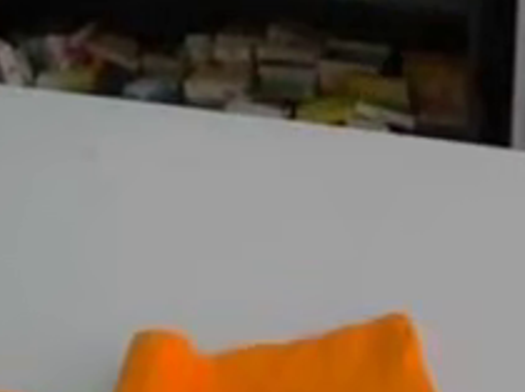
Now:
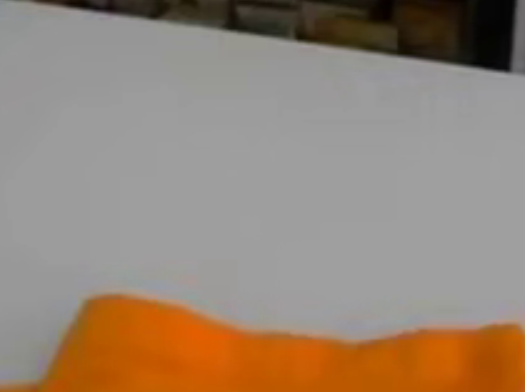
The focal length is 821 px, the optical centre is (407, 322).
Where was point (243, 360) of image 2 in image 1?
[252, 375]
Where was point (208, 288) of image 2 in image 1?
[226, 322]
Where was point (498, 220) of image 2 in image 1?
[451, 265]
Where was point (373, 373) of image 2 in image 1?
[349, 382]
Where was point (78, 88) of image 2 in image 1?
[123, 166]
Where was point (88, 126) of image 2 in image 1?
[132, 197]
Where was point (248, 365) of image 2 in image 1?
[255, 378]
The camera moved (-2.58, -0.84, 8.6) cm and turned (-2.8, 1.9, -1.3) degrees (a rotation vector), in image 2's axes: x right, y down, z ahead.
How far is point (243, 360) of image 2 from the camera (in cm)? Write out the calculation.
Match in image 1: (252, 375)
Lens distortion: small
With the camera's turn undone = (252, 375) rotated by (2.8, -1.9, 1.3) degrees = (223, 331)
Parallax in y = 331 - 360 = -29 px
Pixels from centre = 331 - 322 = 9 px
Depth = (focal length * move down - pixels from centre * move ahead) / parallax = (821 * (-0.84) - 9 * 8.6) / (-29) = (-689.64 - 77.4) / (-29) = -767.04 / (-29) = 26.4 cm
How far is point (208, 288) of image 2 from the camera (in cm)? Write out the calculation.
Match in image 1: (226, 322)
Lens distortion: small
With the camera's turn undone = (226, 322) rotated by (2.8, -1.9, 1.3) degrees = (197, 277)
Parallax in x = 197 - 208 = -11 px
Pixels from centre = 197 - 407 = -210 px
Depth = (focal length * move right - pixels from centre * move ahead) / parallax = (821 * (-2.58) - (-210) * 8.6) / (-11) = (-2118.18 - (-1806)) / (-11) = -312.18 / (-11) = 28.4 cm
